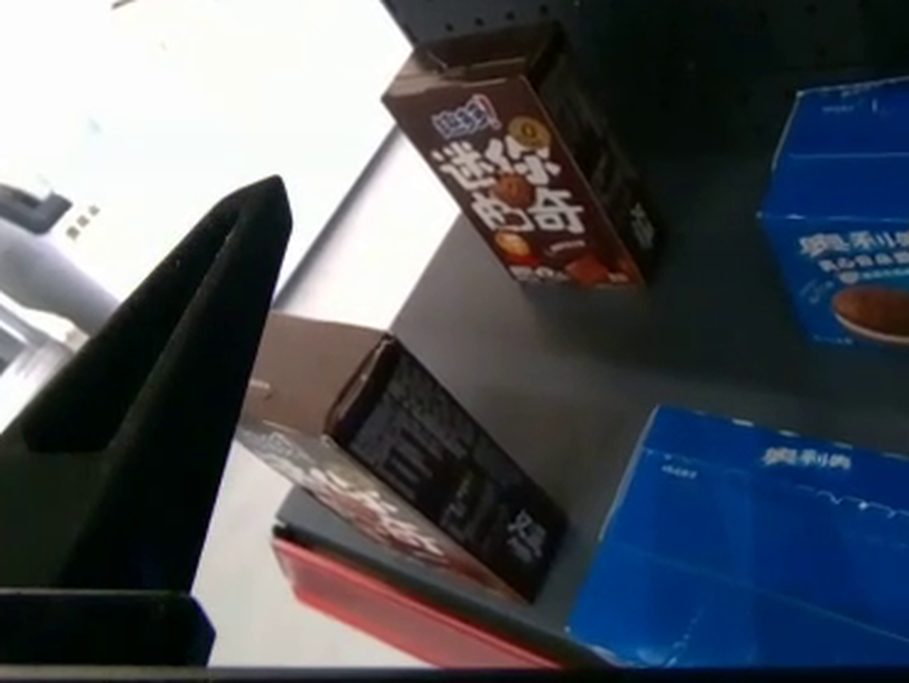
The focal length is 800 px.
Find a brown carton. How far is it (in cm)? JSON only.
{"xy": [485, 101], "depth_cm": 36.7}
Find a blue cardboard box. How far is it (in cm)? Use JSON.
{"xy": [802, 551], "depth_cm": 21.9}
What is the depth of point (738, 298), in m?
0.40
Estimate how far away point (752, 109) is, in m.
0.44
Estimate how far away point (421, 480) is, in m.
0.29
